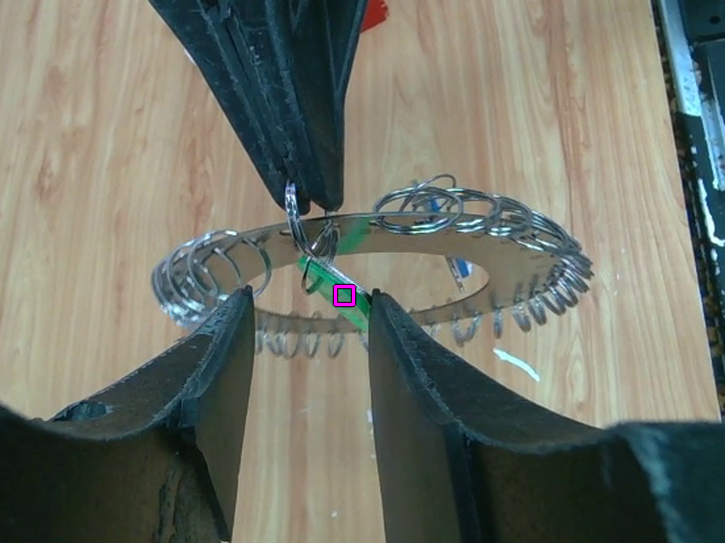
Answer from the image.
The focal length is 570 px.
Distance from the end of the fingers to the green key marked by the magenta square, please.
Approx. 1 cm
